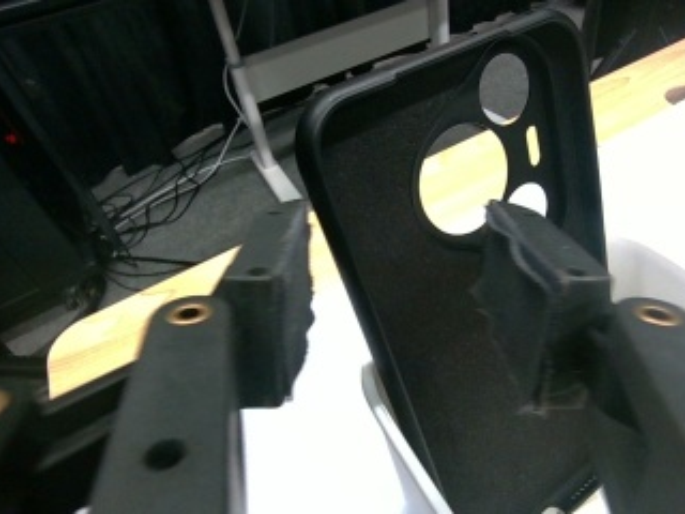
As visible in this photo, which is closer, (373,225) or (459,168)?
(373,225)

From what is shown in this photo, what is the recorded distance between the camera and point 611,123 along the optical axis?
15.14 inches

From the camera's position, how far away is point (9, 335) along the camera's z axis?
1.259 metres

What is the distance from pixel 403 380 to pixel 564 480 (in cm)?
9.1

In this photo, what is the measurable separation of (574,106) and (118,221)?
68.24 inches

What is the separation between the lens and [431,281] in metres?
0.120

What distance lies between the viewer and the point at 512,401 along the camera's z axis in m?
0.145

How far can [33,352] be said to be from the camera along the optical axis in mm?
1233

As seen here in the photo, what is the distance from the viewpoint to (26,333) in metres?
1.299

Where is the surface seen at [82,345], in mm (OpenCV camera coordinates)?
(-169, 58, 311)

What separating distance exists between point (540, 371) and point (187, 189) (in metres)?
1.766

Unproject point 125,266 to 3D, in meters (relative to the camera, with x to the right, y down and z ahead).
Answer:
(-0.662, 0.029, 1.453)

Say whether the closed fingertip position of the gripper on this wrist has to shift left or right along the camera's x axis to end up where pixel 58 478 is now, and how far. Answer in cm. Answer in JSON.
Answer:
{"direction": "left", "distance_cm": 4.8}

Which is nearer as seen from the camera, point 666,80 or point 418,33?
point 666,80

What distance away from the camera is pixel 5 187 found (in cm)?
107.4

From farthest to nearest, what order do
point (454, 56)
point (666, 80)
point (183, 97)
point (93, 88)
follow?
point (183, 97) → point (93, 88) → point (666, 80) → point (454, 56)

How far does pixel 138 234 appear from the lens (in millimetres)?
1573

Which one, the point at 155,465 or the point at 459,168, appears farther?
the point at 459,168

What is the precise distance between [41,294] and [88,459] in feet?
4.608

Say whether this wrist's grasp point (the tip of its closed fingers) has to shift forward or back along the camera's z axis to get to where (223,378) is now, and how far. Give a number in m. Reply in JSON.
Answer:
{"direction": "back", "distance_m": 0.046}

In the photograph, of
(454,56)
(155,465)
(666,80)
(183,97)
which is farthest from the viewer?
(183,97)

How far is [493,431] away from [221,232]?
1.426 meters

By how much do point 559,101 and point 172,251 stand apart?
4.837 ft

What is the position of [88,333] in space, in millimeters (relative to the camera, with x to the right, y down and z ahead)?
(-169, 51, 318)

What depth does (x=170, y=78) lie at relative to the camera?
177.7 centimetres

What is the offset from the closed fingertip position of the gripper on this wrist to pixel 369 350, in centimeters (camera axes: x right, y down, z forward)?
(-0.3, 2.9, 1.5)

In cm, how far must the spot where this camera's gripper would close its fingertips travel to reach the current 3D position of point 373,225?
0.4
